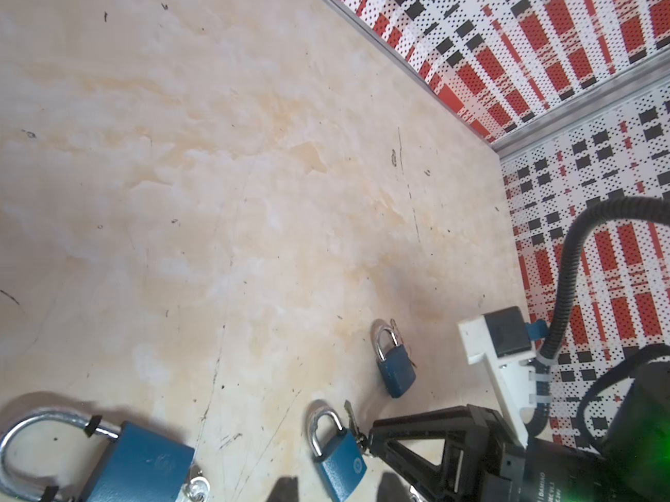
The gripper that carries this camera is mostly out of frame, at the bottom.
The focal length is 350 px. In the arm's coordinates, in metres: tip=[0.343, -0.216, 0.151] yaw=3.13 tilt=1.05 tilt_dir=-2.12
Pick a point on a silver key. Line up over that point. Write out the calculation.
Silver key: pixel (191, 492)
Spot straight below the gripper: (173, 473)
Error right in the image ≈ 0.017 m
Error up in the image ≈ -0.011 m
Image right, in the arm's axes = (cos(yaw), sin(yaw)) = (cos(3.13), sin(3.13)) = (-1.000, 0.012)
Image up, in the arm's axes = (-sin(yaw), cos(yaw)) = (-0.012, -1.000)
Move = error right × image right + error up × image up = 0.017 × (-1.000, 0.012) + (-0.011) × (-0.012, -1.000) = (-0.017, 0.011) m
Target = tip + move = (0.343, -0.216) + (-0.017, 0.011) = (0.326, -0.205) m
Distance to move = √((-0.017)² + 0.011²) = 0.02025 m
Lined up to begin with (within 0.02 m)? 0.02025 ≥ 0.02, so no
